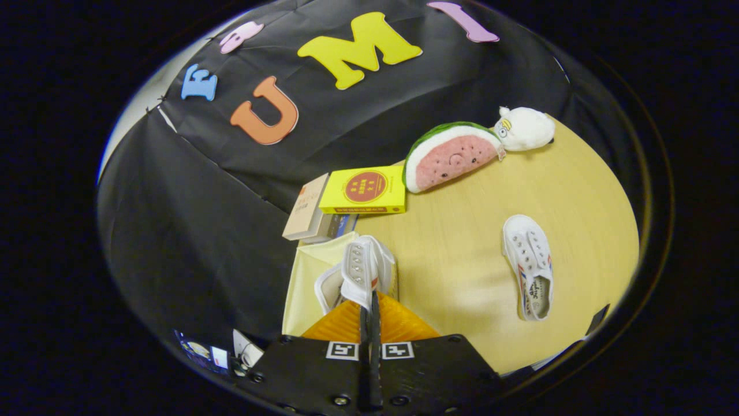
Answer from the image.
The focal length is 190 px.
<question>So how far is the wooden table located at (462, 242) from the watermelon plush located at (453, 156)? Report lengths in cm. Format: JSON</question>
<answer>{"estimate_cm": 24.2}</answer>
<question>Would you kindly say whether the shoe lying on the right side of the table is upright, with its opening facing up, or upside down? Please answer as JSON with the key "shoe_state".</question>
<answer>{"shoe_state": "upright"}</answer>
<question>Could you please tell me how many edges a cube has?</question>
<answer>Twelve edges</answer>
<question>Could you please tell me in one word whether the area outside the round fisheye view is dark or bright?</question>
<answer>Dark</answer>
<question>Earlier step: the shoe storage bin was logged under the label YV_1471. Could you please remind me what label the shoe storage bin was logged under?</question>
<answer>YV_1471</answer>
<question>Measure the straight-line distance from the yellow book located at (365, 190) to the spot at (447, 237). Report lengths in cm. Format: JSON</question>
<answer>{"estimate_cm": 28.2}</answer>
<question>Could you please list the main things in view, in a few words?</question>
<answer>Shoes, plush toys, boxes, colourful letters, table, gripper</answer>
